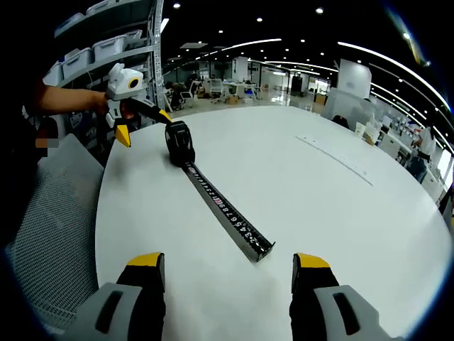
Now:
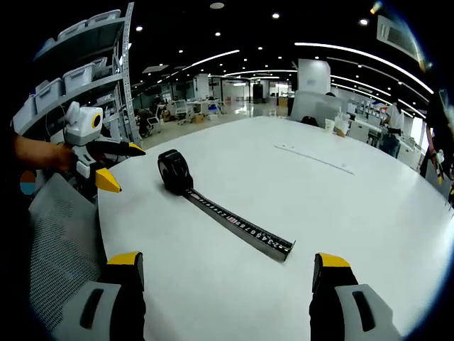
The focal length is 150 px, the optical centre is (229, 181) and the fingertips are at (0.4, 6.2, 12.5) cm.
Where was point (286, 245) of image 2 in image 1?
[264, 243]
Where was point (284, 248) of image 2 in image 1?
[261, 247]
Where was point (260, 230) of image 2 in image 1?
[242, 219]
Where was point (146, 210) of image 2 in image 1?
[144, 175]
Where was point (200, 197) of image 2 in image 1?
[196, 171]
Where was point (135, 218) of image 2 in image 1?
[133, 180]
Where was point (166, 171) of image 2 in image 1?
[169, 141]
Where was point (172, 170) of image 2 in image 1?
[175, 141]
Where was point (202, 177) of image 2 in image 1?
[207, 153]
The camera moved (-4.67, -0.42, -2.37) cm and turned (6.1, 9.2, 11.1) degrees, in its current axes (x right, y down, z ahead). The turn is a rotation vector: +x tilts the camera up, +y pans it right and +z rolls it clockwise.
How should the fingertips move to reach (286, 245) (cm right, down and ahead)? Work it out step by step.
Match in image 1: (264, 243)
Lens distortion: too large to triangulate
Depth ≈ 18.0 cm
Right of the camera ≈ 7.7 cm
Down from the camera ≈ 8.7 cm
Offset = (right, down, depth) - fingertips = (7.7, 8.7, 18.0) - (0.4, 6.2, 12.5) = (7.3, 2.5, 5.5) cm
Between the fingers? no
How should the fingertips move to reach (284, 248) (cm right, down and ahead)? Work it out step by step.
Match in image 1: (261, 247)
Lens distortion: too large to triangulate
Depth ≈ 17.6 cm
Right of the camera ≈ 7.4 cm
Down from the camera ≈ 8.9 cm
Offset = (right, down, depth) - fingertips = (7.4, 8.9, 17.6) - (0.4, 6.2, 12.5) = (7.0, 2.7, 5.1) cm
Between the fingers? no
